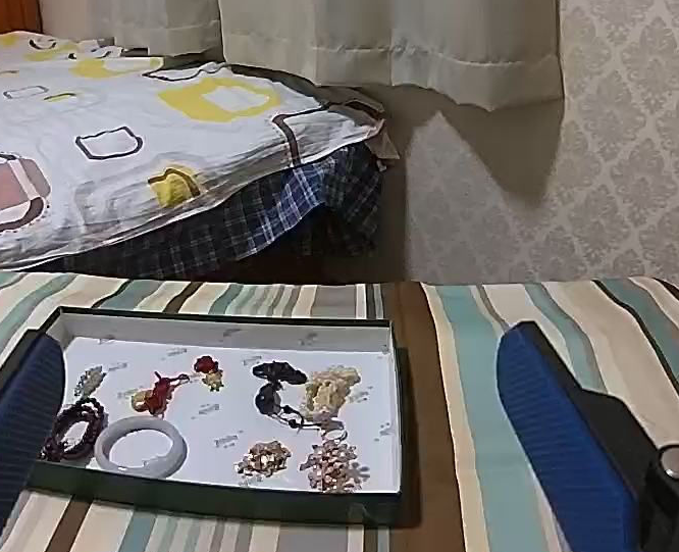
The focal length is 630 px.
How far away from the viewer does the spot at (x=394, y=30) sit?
108.4 cm

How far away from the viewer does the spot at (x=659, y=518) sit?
7.6 cm

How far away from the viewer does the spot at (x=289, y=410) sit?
51.4 cm

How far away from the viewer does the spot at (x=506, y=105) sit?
93.8 cm

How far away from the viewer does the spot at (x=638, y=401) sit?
50.3 cm

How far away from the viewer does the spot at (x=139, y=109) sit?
116.4 cm

